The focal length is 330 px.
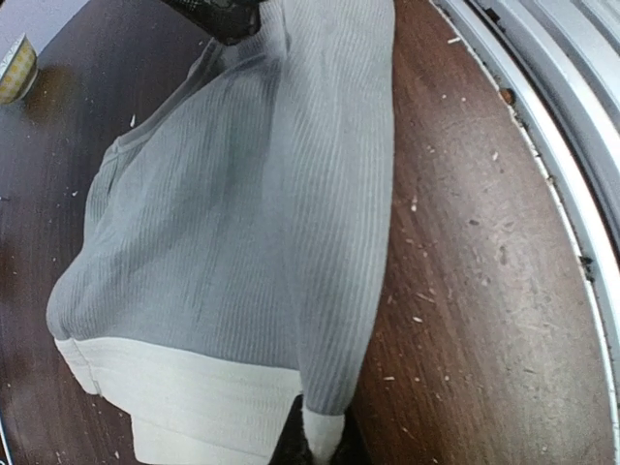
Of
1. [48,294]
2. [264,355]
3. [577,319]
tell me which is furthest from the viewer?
[48,294]

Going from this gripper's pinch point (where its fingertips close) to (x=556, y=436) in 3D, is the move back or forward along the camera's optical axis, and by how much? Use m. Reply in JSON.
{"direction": "back", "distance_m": 0.018}

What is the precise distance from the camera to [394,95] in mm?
118

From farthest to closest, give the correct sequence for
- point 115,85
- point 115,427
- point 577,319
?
point 115,85, point 115,427, point 577,319

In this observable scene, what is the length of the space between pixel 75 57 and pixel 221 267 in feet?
1.140

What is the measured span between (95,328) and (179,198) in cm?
8.2

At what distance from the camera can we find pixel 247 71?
13.2cm

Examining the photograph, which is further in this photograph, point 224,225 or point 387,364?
point 224,225

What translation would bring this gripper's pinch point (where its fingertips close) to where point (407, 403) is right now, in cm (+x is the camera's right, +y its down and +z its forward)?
(2.8, 0.1, 0.2)

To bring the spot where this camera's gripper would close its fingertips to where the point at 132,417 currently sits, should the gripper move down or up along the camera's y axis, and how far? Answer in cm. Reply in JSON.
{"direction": "down", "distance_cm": 3.5}

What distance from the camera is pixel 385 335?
0.103m

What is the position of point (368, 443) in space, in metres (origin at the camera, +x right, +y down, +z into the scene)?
(0.017, 0.069, 0.096)

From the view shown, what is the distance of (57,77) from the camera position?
26.2 cm

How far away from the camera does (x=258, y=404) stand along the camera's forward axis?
10.9 centimetres

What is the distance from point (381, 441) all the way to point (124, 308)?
0.405 ft

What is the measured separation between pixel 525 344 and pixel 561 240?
0.036m

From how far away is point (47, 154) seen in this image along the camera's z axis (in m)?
0.218

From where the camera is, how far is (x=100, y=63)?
0.219 meters

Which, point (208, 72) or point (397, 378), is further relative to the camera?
point (208, 72)

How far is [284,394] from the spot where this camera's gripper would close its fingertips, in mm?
20

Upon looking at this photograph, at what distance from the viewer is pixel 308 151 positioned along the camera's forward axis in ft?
0.348

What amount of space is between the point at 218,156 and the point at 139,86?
0.386ft

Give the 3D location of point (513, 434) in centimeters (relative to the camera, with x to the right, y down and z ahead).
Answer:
(6.4, 6.3, 8.1)

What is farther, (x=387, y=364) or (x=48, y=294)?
(x=48, y=294)

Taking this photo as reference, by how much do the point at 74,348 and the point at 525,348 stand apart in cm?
20.6

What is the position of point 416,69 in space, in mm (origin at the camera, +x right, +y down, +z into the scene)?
(40, -71, 118)

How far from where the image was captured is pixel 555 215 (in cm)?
9.1
